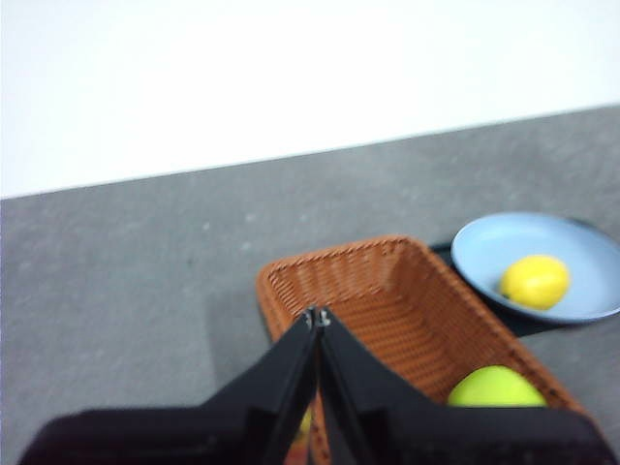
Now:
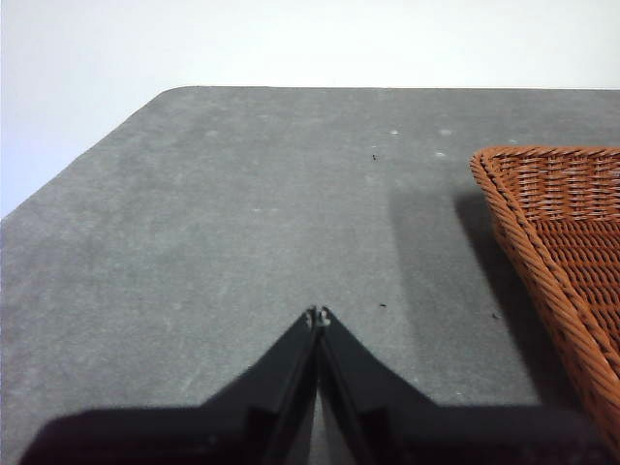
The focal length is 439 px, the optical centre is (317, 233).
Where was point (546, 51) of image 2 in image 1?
[322, 122]
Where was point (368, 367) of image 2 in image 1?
on the gripper
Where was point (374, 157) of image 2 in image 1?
[190, 262]
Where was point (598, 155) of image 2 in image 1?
[347, 251]
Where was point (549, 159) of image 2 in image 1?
[315, 262]
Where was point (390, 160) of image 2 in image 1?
[204, 262]
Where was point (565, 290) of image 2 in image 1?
hidden
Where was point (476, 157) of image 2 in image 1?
[261, 272]
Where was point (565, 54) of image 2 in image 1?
[336, 122]
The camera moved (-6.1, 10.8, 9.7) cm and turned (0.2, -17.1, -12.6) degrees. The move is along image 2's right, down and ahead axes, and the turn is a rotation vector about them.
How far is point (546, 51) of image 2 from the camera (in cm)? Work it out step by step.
Same point in image 1: (322, 122)
Lens distortion: small
Without the rotation = (322, 122) rotated by (-0.2, 17.1, 12.6) degrees = (482, 136)
Shift in y = 136 - 51 = 85 px
Pixels from centre = 136 - 233 = -97 px
Depth = (focal length * move down - pixels from centre * move ahead) / shift = (439 * 10.8 - (-97) * 9.7) / 85 = (4741.2 - (-940.9)) / 85 = 5682.1 / 85 = 66.8 cm
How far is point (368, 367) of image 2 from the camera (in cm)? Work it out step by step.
Same point in image 1: it moves with the camera, so can't triangulate
Depth by eye ~ 9.2 cm
